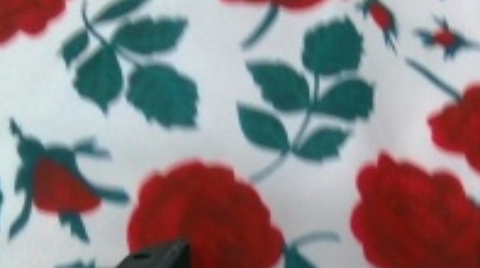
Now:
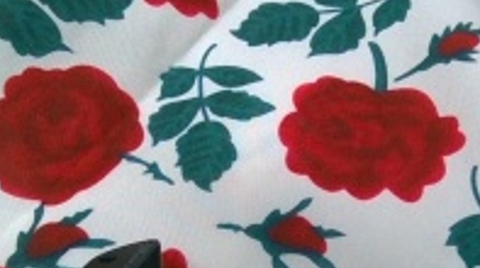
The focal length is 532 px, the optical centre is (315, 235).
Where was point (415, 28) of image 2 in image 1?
out of view
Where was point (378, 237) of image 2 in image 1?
[16, 75]
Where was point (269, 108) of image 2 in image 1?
out of view
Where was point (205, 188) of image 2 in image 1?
out of view
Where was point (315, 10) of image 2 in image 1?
out of view
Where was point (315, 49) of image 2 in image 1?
out of view
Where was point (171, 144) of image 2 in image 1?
out of view
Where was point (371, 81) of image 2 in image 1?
out of view
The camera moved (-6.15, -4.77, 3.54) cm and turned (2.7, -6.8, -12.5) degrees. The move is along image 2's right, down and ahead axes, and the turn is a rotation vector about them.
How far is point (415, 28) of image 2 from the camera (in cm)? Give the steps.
Match in image 1: out of view, so can't triangulate
Estimated depth ≈ 13.0 cm
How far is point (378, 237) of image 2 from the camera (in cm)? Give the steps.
Match in image 1: (16, 75)
Lens distortion: small
Corrected for the turn = (16, 75) rotated by (-2.7, 6.8, 12.5) degrees = (133, 59)
Shift in x = 133 - 378 = -245 px
Pixels from centre = 133 - 315 = -182 px
Depth = (focal length × move right - pixels from centre × move ahead) / shift = (532 × (-6.15) - (-182) × 3.54) / (-245) = (-3271.8 - (-644.28)) / (-245) = -2627.52 / (-245) = 10.7 cm
